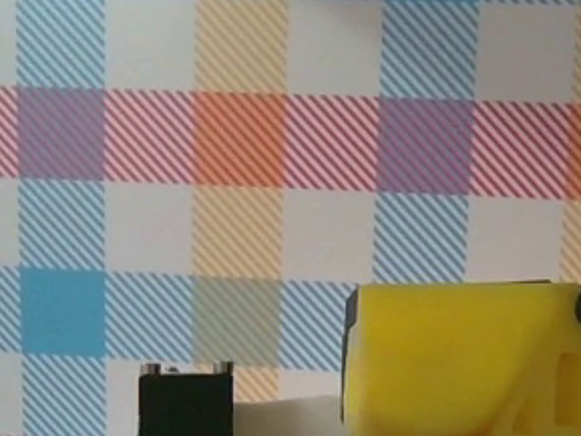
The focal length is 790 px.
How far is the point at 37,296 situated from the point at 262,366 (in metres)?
0.24

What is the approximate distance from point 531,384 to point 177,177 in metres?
0.69

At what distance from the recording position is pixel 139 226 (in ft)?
2.58

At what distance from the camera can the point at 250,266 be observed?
76.9 cm

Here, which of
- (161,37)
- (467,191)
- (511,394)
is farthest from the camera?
(161,37)

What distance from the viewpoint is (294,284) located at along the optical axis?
76.2cm

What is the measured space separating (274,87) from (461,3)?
18.8 cm

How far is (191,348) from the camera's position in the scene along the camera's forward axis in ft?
2.57

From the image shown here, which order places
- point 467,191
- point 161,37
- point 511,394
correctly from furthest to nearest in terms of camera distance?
point 161,37 > point 467,191 > point 511,394

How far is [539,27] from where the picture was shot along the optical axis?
27.98 inches

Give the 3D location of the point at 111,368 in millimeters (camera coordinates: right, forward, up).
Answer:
(-177, 800, -151)

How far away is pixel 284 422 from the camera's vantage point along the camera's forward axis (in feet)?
0.63

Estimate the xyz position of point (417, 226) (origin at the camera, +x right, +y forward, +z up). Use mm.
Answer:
(120, 738, -8)

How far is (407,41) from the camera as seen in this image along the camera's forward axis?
0.73 meters

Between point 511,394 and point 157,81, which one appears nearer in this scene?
point 511,394

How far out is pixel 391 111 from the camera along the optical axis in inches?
29.05

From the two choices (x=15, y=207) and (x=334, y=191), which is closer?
(x=334, y=191)

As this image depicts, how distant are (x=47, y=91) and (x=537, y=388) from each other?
758 mm

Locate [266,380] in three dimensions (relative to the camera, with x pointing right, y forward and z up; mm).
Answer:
(-23, 771, -160)

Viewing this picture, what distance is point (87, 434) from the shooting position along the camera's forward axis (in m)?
0.81

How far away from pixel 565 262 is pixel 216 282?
334 mm

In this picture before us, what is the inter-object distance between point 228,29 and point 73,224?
0.24 m
